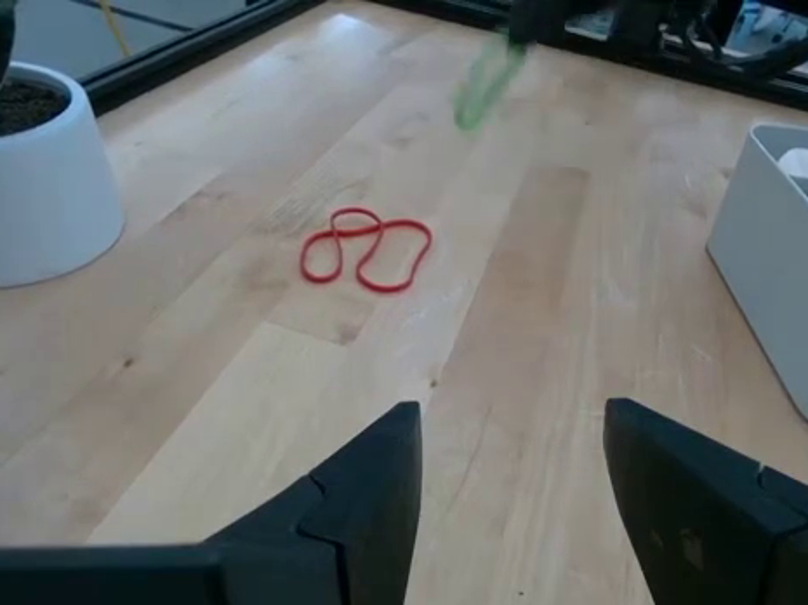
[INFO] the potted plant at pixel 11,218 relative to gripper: left 21 cm, up 1 cm, forward 15 cm
